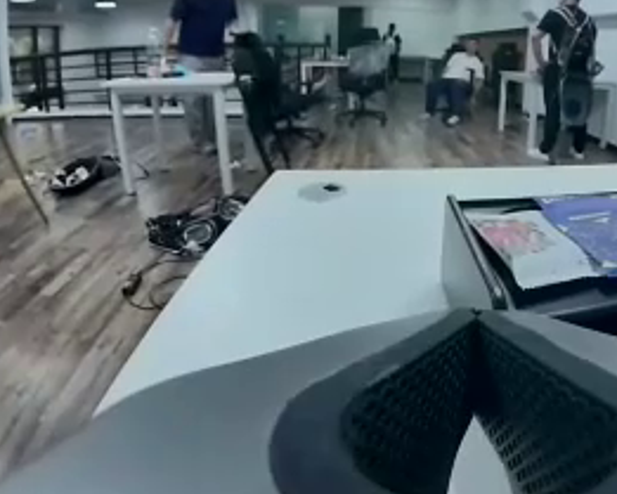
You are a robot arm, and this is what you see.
The surface at (478,1) lies at a distance from the surface at (426,339) of about 539.6 cm.
Along the camera's viewing axis, the surface at (426,339) is 9.5 cm out.
The distance between the lens and the surface at (284,202) is 49.3 cm.
In this photo, of the surface at (237,325) and the surface at (254,72), the one closer to the camera is the surface at (237,325).
Relative to the camera, the surface at (478,1) sits at a depth of 373.9 cm.
